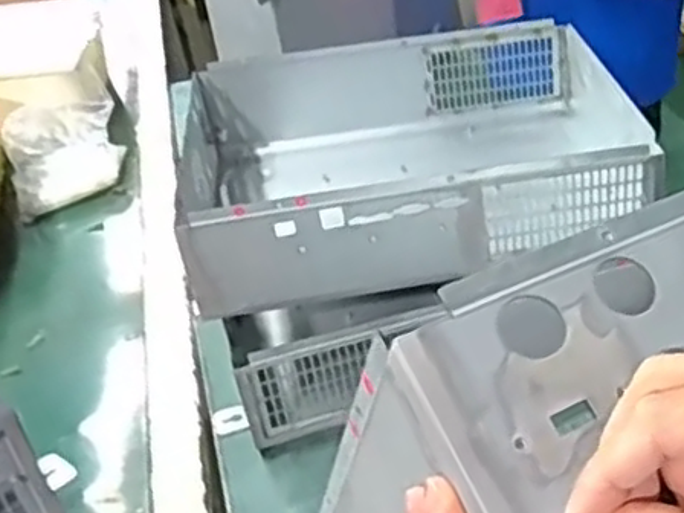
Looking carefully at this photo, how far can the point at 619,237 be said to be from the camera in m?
0.303

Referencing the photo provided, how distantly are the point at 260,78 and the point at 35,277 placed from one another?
35.3 cm

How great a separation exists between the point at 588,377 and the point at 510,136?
0.778 meters

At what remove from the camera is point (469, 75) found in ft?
3.319

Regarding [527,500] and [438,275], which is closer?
[527,500]

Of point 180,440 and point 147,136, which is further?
point 147,136

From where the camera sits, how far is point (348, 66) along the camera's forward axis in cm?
101.1

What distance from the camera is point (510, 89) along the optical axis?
102.6 cm

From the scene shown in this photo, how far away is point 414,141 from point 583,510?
2.662 feet

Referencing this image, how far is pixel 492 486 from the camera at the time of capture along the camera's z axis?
256 millimetres

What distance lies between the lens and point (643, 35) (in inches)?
49.50

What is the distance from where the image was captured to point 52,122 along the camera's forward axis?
125.1 centimetres

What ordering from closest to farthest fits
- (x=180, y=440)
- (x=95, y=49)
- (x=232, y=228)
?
(x=232, y=228) < (x=180, y=440) < (x=95, y=49)

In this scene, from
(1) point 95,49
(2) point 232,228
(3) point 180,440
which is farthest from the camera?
(1) point 95,49

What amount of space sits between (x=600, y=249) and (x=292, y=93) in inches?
29.93

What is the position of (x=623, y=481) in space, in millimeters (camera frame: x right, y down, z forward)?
(76, 61, 232)

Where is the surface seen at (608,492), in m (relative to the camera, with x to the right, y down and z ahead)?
(0.073, 0.065, 0.235)

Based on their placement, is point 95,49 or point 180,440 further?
point 95,49

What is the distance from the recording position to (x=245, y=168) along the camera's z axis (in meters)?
1.014

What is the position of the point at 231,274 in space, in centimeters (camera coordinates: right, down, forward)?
(-8.9, 1.5, 77.3)

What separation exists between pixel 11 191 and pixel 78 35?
356mm

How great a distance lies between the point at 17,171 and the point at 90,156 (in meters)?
0.102

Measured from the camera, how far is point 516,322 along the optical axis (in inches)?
27.55
